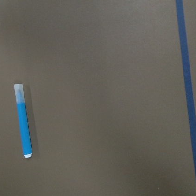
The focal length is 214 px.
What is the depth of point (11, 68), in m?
0.397
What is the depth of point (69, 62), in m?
0.373
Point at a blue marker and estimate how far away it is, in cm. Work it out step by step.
Location: (23, 122)
Edges: (17, 83), (28, 157)
Size in the image = √((28 - 17)² + (157 - 83)²) = 75 px
Actual size ≈ 13.3 cm
Distance from the camera = focal length × actual size / size in the image = 214 × 13.3 / 75 = 37.9 cm
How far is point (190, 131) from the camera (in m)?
0.332
